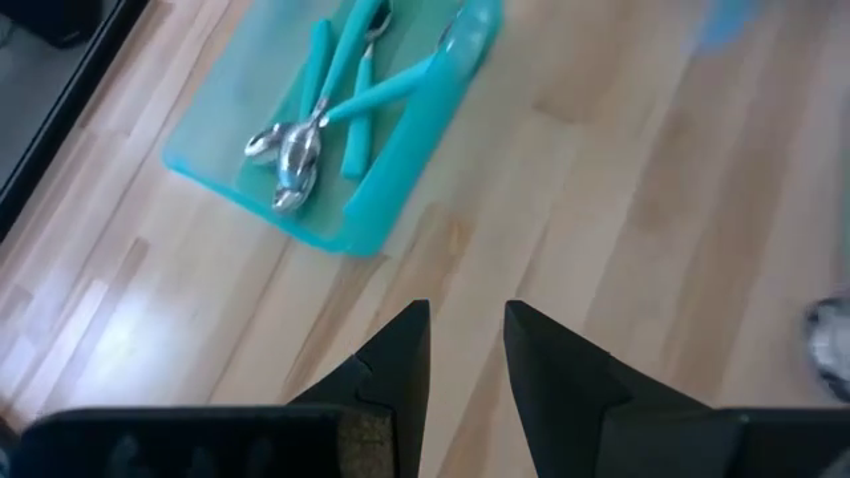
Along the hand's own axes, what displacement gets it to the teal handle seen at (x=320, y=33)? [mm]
111 millimeters to the left / 103 millimeters up / 340 millimeters forward.
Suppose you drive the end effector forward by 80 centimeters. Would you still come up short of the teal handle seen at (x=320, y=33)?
No.
